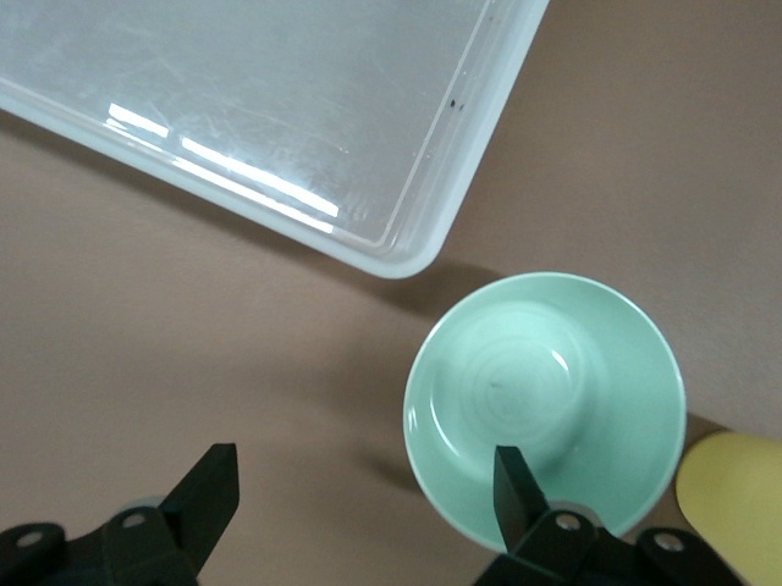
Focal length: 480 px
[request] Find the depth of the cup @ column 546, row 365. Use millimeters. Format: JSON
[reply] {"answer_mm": 241}
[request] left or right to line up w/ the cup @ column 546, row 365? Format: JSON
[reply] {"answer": "right"}
